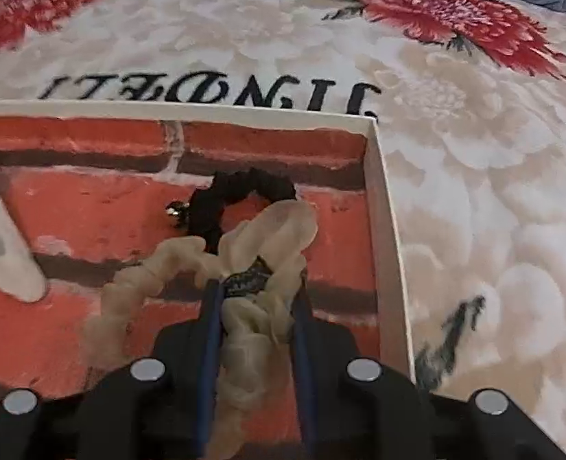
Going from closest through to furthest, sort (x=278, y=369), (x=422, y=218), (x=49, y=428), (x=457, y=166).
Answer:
1. (x=49, y=428)
2. (x=278, y=369)
3. (x=422, y=218)
4. (x=457, y=166)

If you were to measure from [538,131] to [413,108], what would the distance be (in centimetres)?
9.9

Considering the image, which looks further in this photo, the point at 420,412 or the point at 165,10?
the point at 165,10

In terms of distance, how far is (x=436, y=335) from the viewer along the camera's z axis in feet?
0.621

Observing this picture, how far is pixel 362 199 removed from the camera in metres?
0.237

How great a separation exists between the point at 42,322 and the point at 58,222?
0.210 ft

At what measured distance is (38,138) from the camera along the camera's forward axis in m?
0.253

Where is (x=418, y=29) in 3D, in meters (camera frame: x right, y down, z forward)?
(0.144, -0.202, 0.386)

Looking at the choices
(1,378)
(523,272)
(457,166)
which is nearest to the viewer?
(1,378)

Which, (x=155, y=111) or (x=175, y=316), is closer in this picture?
(x=175, y=316)

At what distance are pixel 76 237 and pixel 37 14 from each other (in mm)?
398

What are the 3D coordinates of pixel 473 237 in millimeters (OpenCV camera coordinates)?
(108, 6, 224)

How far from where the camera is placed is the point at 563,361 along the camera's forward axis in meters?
0.170

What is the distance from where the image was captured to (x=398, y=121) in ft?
0.943

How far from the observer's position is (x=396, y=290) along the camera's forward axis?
16.9 cm

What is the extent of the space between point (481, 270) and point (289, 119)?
0.139 metres

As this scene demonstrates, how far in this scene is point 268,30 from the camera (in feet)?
1.209

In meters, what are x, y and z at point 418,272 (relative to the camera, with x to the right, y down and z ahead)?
(0.070, 0.023, 0.211)

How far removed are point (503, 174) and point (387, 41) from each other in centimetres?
17.5

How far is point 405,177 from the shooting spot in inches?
10.00

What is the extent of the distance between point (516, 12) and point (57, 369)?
2.064 ft

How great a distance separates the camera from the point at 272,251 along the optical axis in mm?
123

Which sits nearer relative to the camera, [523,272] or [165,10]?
[523,272]
